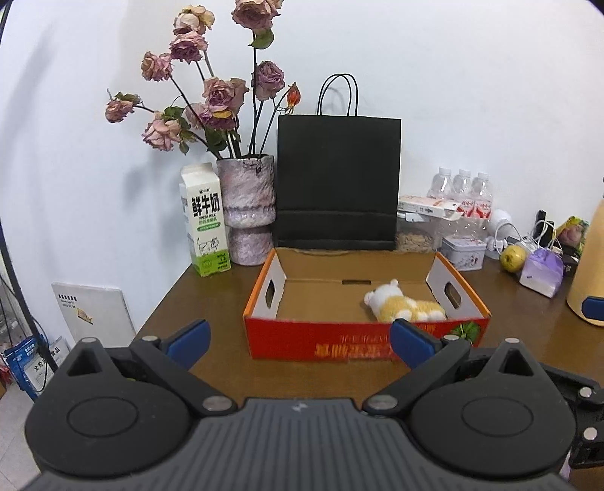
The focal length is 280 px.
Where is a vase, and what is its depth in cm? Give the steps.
Pixel: (246, 179)
Edges: (245, 158), (251, 227)
Apparent span = sqrt((251 - 245)^2 + (227 - 158)^2) = 69 px
Actual span ≈ 14.4 cm
Distance from the camera = focal length * actual span / apparent span = 280 * 14.4 / 69 = 58.4 cm
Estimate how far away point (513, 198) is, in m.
0.651
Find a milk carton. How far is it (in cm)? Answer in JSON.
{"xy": [200, 186], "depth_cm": 52.2}
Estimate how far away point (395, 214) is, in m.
0.571
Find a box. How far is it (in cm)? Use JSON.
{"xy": [305, 311], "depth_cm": 46.9}
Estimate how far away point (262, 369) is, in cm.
34.4
